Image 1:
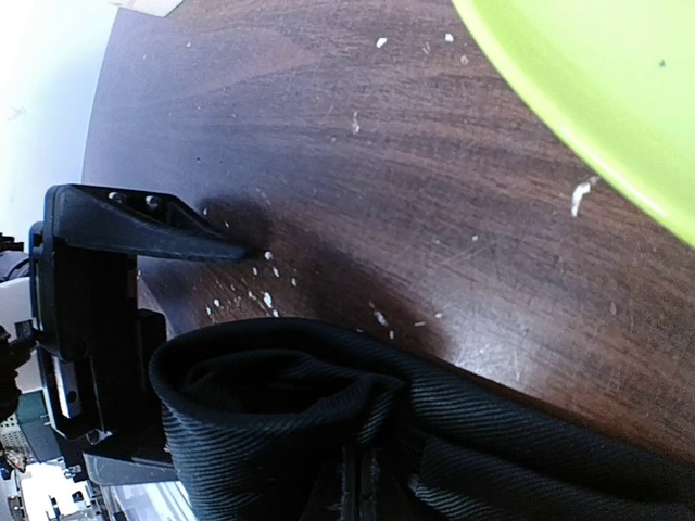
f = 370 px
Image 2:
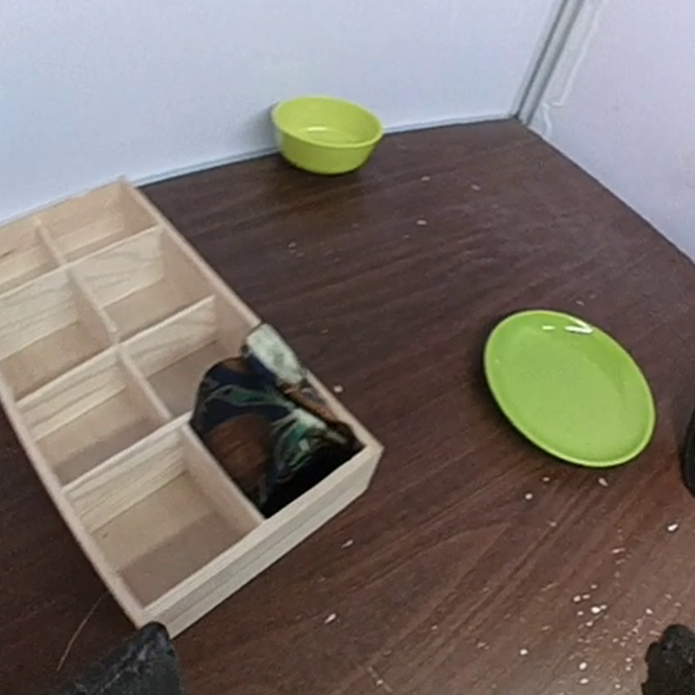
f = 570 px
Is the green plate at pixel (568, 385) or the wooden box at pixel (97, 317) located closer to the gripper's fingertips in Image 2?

The wooden box

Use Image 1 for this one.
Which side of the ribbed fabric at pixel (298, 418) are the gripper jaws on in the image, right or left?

Right

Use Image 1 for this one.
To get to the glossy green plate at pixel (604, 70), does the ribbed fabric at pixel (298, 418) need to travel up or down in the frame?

Up

